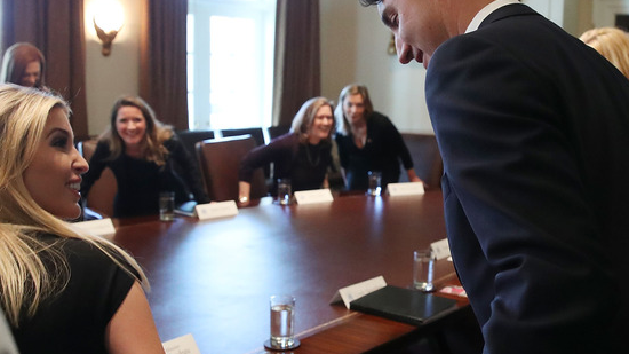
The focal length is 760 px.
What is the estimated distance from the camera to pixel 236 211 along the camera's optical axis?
3478mm

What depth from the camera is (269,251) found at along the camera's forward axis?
9.02ft

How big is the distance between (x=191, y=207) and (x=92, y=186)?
89 cm

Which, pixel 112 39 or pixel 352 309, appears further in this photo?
pixel 112 39

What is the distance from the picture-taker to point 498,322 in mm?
818

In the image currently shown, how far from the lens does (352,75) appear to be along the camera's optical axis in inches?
315

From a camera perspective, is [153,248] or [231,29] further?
[231,29]

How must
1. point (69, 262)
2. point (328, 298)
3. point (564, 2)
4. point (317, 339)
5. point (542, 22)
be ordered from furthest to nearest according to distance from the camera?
point (564, 2) → point (328, 298) → point (317, 339) → point (69, 262) → point (542, 22)

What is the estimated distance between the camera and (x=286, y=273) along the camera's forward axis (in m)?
2.47

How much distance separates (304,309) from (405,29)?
1133 mm

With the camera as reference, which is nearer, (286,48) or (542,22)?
(542,22)

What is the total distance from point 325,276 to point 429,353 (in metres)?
0.49

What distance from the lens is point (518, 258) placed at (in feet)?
2.66

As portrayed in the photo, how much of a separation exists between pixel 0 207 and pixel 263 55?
6.41 meters

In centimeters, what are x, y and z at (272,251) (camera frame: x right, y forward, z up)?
(-15, 275, -27)

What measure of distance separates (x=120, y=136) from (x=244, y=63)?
356cm

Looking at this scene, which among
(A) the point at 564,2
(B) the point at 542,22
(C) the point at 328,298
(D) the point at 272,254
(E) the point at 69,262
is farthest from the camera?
(A) the point at 564,2

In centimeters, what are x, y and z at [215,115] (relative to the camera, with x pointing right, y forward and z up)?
(-93, 714, 58)

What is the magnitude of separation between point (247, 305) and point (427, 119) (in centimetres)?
571

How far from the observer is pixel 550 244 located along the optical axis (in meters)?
0.80

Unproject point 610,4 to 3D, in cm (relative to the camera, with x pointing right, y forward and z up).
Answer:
(261, 679, 153)

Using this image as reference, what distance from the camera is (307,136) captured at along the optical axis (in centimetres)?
468

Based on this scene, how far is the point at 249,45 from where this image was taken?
7438 millimetres
